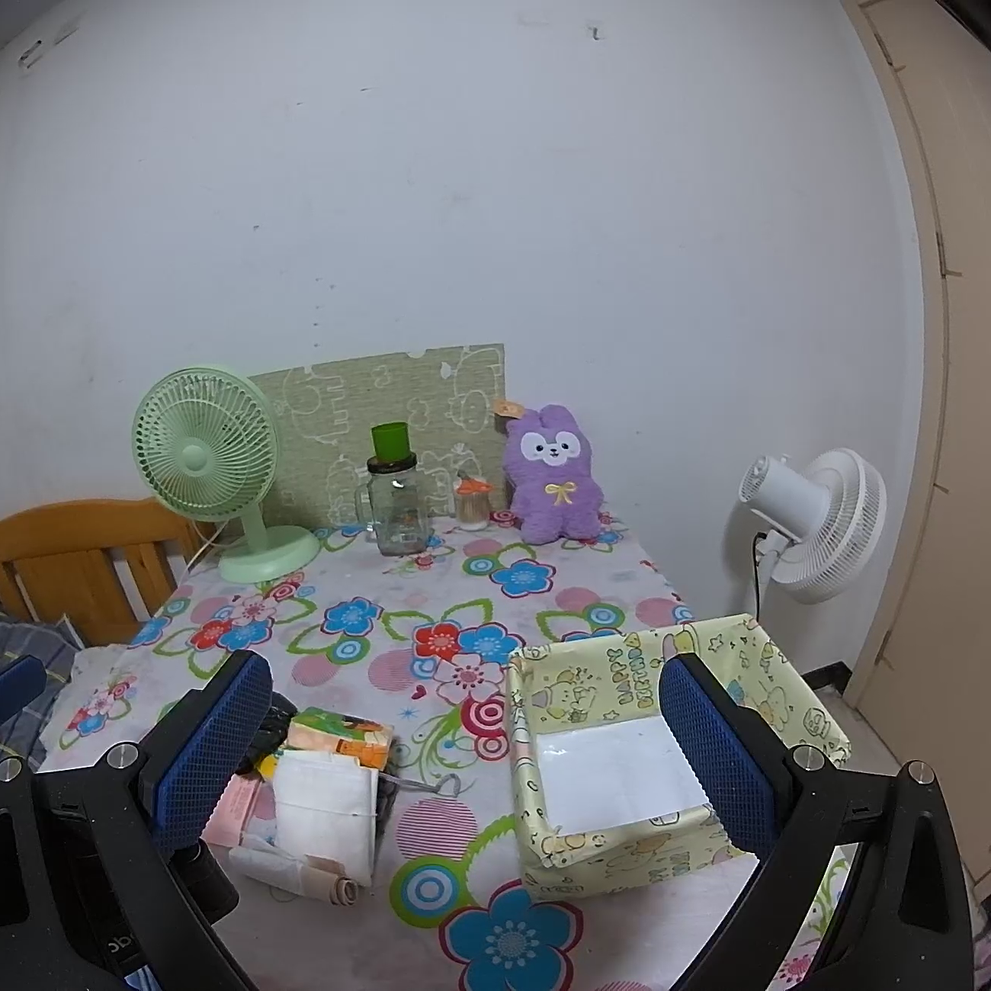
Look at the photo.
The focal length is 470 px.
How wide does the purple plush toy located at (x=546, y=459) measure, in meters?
0.121
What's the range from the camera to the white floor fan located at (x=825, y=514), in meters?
0.621
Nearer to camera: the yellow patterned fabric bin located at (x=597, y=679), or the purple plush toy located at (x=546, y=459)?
yellow patterned fabric bin
